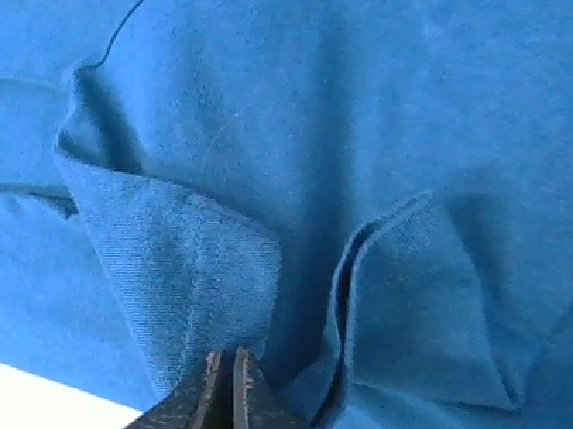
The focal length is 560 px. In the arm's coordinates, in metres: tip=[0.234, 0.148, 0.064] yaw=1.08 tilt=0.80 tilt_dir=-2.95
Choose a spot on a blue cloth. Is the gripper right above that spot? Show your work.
Blue cloth: at (398, 177)
Where the gripper would land: (282, 332)
Offset right in the image ≈ 0.027 m
Offset up in the image ≈ 0.047 m
Image right, in the arm's axes = (cos(yaw), sin(yaw)) = (cos(1.08), sin(1.08)) = (0.471, 0.882)
Image up, in the arm's axes = (-sin(yaw), cos(yaw)) = (-0.882, 0.471)
Move = offset right * image right + offset up * image up = 0.027 * (0.471, 0.882) + 0.047 * (-0.882, 0.471) = (-0.029, 0.046) m
New position = tip + move = (0.234, 0.148) + (-0.029, 0.046) = (0.205, 0.194) m
Distance to move = sqrt((-0.029)^2 + 0.046^2) = 0.054 m
Lined up (within 0.02 m)? 0.054 >= 0.02, so no
